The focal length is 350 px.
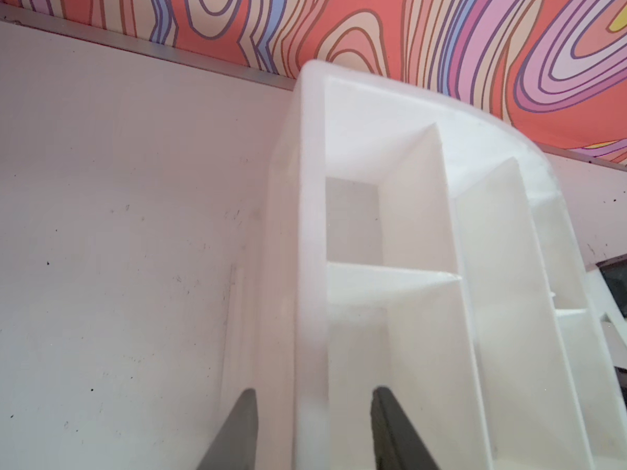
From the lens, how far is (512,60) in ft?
1.513

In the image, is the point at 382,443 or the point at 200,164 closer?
the point at 382,443

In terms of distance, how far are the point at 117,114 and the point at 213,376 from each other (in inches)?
10.84

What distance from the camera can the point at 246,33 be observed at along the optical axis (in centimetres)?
42.4

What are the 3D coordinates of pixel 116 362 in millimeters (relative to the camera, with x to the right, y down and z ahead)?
(-167, 100, 305)

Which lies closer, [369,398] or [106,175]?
[369,398]

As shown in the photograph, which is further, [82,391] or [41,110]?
[41,110]

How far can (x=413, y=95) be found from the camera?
13.9 cm

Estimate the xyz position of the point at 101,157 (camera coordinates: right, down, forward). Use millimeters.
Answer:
(-216, -75, 354)

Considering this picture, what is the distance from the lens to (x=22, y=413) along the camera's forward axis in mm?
277

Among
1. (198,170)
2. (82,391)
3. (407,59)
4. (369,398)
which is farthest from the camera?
(407,59)

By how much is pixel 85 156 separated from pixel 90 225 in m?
0.071

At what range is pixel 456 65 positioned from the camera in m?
0.469

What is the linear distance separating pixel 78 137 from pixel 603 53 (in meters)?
0.645

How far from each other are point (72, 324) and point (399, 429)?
1.041ft

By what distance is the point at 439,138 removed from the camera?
0.151 meters

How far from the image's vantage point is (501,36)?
1.404 ft

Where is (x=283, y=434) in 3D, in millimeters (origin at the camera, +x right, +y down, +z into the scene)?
(-7, 47, 92)

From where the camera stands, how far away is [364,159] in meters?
0.170

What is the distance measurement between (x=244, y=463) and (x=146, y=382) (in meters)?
0.272

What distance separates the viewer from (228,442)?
0.077 metres

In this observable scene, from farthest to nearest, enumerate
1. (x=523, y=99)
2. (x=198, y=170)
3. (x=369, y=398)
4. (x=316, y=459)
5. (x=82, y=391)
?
(x=523, y=99), (x=198, y=170), (x=82, y=391), (x=369, y=398), (x=316, y=459)

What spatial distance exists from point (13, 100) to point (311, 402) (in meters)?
0.429
